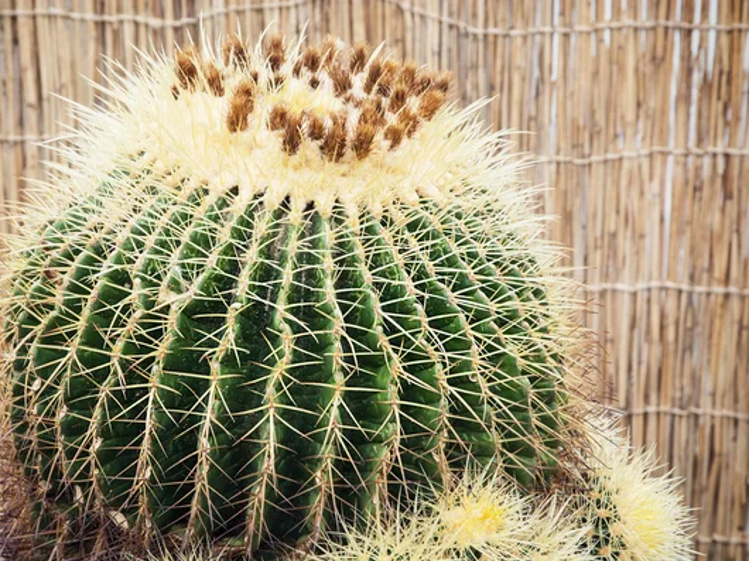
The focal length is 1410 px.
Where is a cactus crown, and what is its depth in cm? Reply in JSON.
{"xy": [300, 125], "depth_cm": 97.5}
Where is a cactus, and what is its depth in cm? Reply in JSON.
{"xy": [281, 303], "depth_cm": 93.6}
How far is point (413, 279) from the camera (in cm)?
98.1
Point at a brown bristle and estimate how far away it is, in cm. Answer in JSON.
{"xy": [240, 106], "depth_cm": 98.8}
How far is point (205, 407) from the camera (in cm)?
94.0
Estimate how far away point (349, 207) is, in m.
0.977
